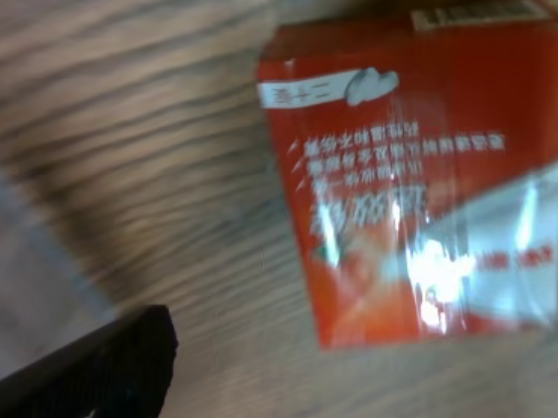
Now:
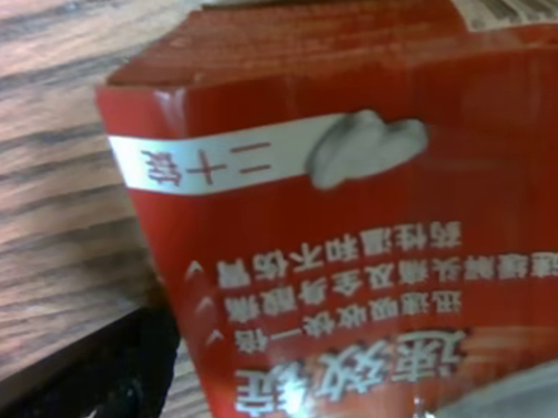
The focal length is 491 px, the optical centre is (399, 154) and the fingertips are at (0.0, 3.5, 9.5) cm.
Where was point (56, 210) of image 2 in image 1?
[194, 147]
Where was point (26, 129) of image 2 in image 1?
[179, 98]
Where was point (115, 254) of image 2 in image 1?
[224, 176]
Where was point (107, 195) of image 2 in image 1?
[223, 137]
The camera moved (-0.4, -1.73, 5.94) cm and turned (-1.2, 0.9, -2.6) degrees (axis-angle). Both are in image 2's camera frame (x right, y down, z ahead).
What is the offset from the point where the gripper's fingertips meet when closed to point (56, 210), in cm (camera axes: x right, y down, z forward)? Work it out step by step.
Same point in image 1: (194, 147)
Lens distortion: small
Corrected for the turn = (194, 147) rotated by (1.2, -0.9, 2.6) degrees = (186, 127)
Shift in x = 186 - 56 = 130 px
Pixels from centre = 186 - 399 = -213 px
Depth = (focal length * move right - pixels from centre * move ahead) / shift = (491 * (-0.4) - (-213) * 5.94) / 130 = (-196.4 - (-1265.22)) / 130 = 1068.82 / 130 = 8.2 cm
Right of the camera = (x - centre x) * depth / focal length = (56 - 399) * 8.2 / 491 = -5.7 cm
Down from the camera = (y - centre y) * depth / focal length = (210 - 154) * 8.2 / 491 = 0.9 cm
Offset = (right, down, depth) - fingertips = (-5.7, 0.9, 8.2) - (0.0, 3.5, 9.5) = (-5.7, -2.6, -1.3) cm
Between the fingers? no
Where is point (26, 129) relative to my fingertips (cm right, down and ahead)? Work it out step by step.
Same point in image 1: (179, 98)
Lens distortion: small
Corrected for the turn = (179, 98) rotated by (1.2, -0.9, 2.6) degrees = (172, 77)
Shift in x = 172 - 26 = 146 px
Pixels from centre = 172 - 399 = -227 px
Depth = (focal length * move right - pixels from centre * move ahead) / shift = (491 * (-0.4) - (-227) * 5.94) / 146 = (-196.4 - (-1348.38)) / 146 = 1151.98 / 146 = 7.9 cm
Right of the camera = (x - centre x) * depth / focal length = (26 - 399) * 7.9 / 491 = -6.0 cm
Down from the camera = (y - centre y) * depth / focal length = (129 - 154) * 7.9 / 491 = -0.4 cm
Offset = (right, down, depth) - fingertips = (-6.0, -0.4, 7.9) - (0.0, 3.5, 9.5) = (-6.0, -3.9, -1.6) cm
Between the fingers? no
